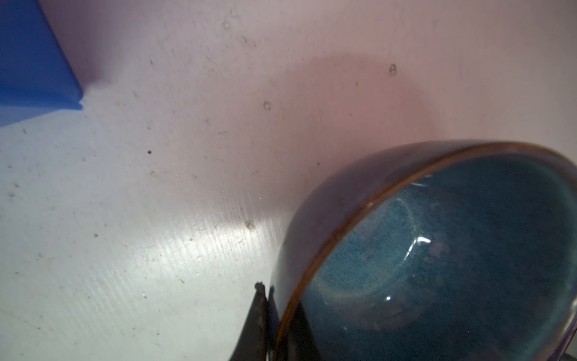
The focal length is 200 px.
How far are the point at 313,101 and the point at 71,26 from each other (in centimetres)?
11.8

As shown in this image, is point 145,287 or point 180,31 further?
point 145,287

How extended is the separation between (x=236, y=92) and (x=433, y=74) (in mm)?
118

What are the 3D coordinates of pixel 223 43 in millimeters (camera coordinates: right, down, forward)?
(-27, -65, 102)

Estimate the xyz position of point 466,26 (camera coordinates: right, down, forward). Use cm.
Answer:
(11.0, -8.3, 11.7)

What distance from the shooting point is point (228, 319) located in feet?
0.483

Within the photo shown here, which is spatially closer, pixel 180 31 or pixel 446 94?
pixel 180 31

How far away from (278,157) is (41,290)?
163mm

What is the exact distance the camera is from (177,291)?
5.33 inches

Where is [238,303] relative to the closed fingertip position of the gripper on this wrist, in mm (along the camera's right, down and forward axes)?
(-27, 32, 50)

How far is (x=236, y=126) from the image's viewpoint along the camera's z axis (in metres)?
0.114

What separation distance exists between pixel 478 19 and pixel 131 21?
0.186 metres

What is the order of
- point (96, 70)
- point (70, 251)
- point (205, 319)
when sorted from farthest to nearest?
point (205, 319) → point (70, 251) → point (96, 70)

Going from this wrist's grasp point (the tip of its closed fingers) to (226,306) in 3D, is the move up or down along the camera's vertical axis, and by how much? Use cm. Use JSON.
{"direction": "down", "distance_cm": 3.4}

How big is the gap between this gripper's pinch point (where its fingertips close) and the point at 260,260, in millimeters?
45

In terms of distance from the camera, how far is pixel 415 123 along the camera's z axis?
127 millimetres

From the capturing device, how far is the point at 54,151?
0.104m

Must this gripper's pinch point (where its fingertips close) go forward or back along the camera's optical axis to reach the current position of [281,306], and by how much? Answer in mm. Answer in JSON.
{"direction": "back", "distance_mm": 27}

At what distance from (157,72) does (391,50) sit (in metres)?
0.127

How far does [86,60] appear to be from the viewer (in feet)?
0.313

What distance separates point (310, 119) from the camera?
11.8 cm

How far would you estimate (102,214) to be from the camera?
116 millimetres

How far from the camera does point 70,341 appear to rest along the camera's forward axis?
0.134 m

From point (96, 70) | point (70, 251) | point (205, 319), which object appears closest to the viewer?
point (96, 70)

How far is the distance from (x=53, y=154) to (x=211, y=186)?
80mm

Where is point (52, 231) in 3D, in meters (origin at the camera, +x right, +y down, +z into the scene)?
(-0.127, 0.028, 0.114)
